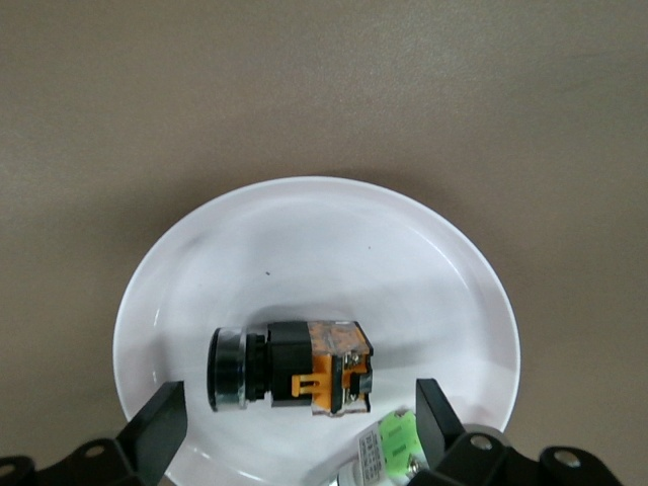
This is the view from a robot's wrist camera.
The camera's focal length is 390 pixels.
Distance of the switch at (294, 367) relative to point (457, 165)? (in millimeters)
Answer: 110 millimeters
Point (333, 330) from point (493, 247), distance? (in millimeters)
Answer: 83 millimeters
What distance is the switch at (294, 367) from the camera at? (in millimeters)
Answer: 157 millimeters
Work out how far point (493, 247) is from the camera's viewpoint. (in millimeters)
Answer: 181 millimeters
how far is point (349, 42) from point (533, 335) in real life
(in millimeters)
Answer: 161 millimeters
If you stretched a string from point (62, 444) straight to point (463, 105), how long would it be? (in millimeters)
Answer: 270 millimeters
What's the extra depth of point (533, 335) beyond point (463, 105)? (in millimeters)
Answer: 26 millimeters
